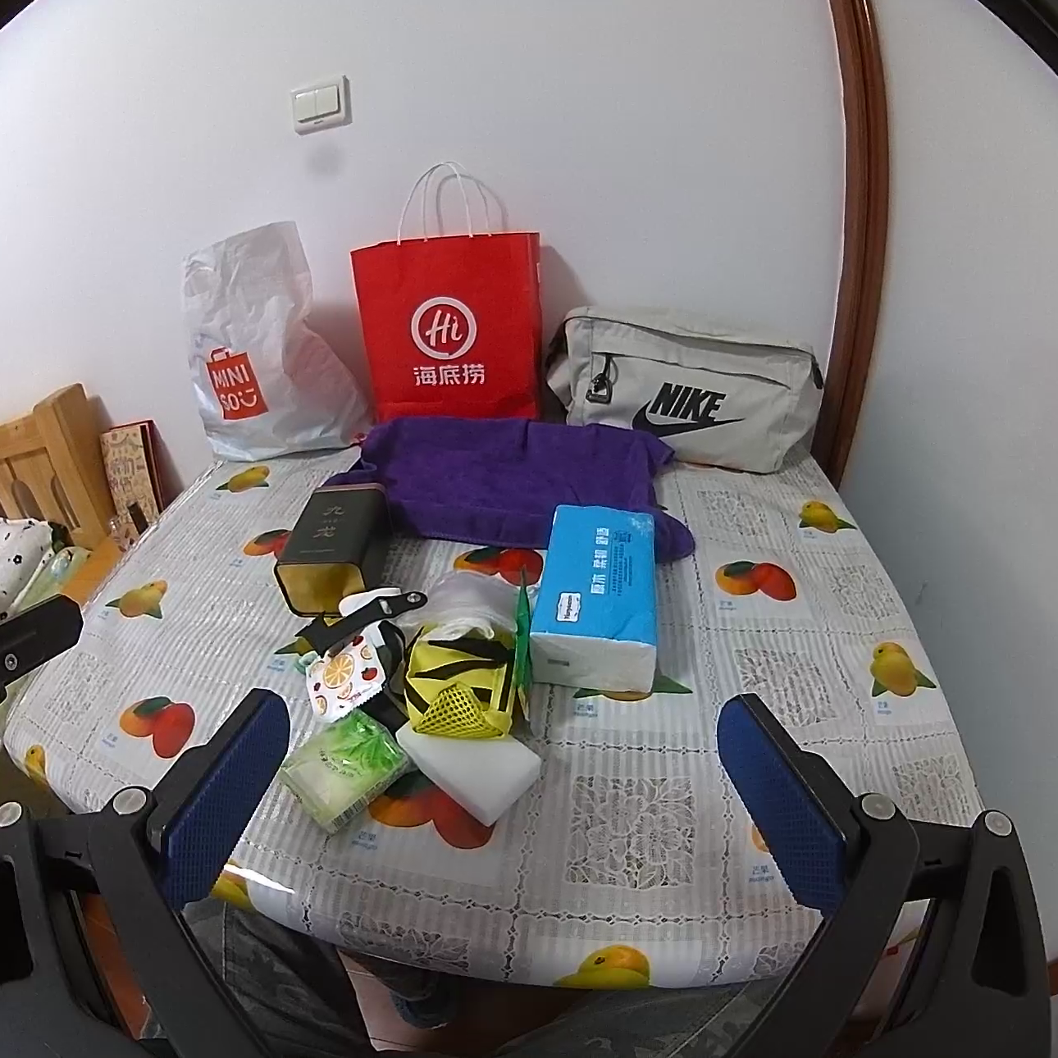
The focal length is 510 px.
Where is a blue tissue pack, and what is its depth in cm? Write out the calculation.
Pixel: (596, 608)
Endpoints: (538, 596), (656, 600)
Apparent size = √((656 - 538)² + (600 - 596)²) = 118 px
Real size ≈ 8.5 cm
Depth = focal length × real size / apparent size = 510 × 8.5 / 118 = 36.7 cm
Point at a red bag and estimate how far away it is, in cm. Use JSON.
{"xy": [450, 307], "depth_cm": 58.2}
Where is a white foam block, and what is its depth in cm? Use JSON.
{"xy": [486, 774], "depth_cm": 27.8}
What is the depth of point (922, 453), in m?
0.502
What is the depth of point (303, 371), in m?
0.588
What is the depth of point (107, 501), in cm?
86.9
